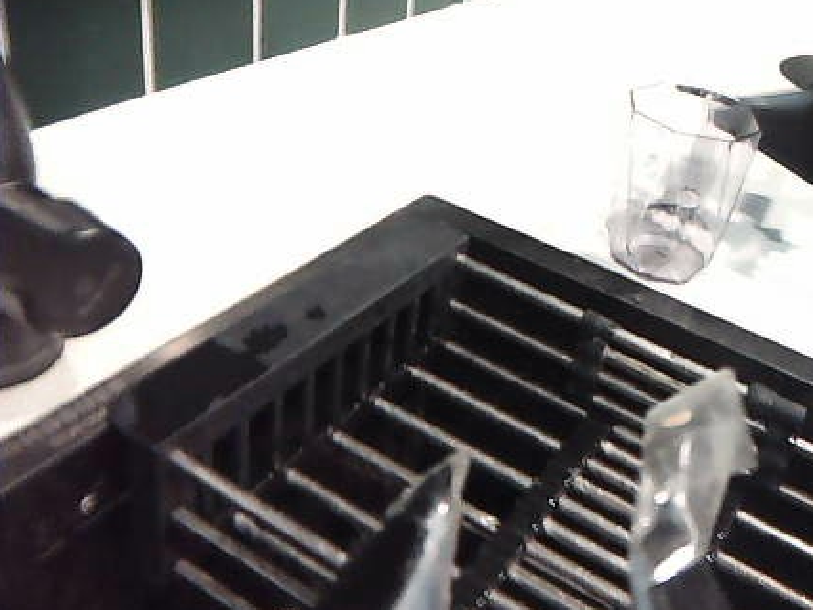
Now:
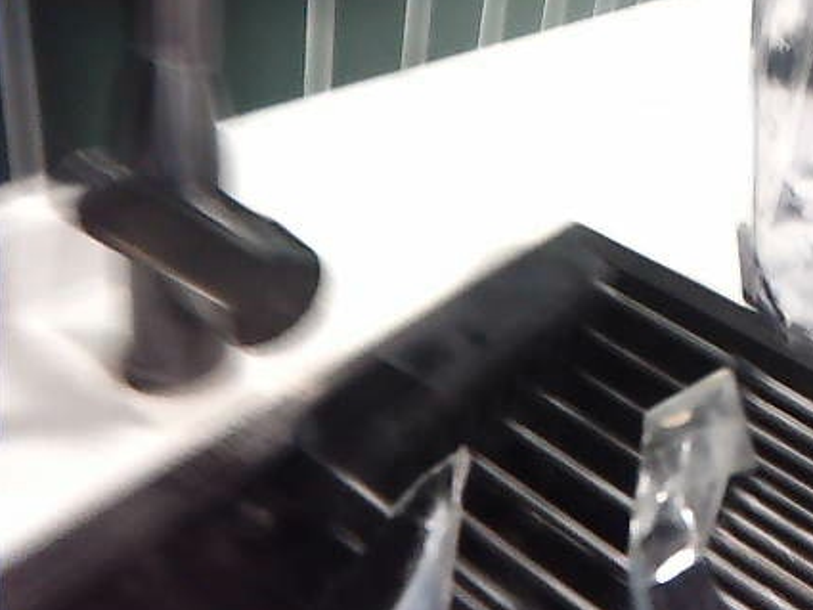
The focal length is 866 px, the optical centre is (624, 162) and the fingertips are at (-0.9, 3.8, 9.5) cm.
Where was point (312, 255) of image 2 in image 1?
[125, 240]
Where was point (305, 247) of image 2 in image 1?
[115, 233]
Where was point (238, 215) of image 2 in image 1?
[40, 205]
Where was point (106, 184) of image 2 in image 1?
out of view
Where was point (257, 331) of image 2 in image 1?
[64, 317]
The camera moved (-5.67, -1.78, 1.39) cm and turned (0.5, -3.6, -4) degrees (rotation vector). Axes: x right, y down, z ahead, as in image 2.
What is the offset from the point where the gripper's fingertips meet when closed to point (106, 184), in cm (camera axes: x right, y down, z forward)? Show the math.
Match in image 1: out of view, so can't triangulate
Estimated depth ≈ 24.2 cm
Right of the camera = (x - centre x) * depth / focal length = (106 - 624) * 24.2 / 866 = -14.5 cm
Down from the camera = (y - centre y) * depth / focal length = (184 - 162) * 24.2 / 866 = 0.6 cm
From the fingertips = (right, down, depth) - fingertips = (-14.5, 0.6, 24.2) - (-0.9, 3.8, 9.5) = (-13.6, -3.2, 14.7) cm
Would closing now pinch that exact spot? no
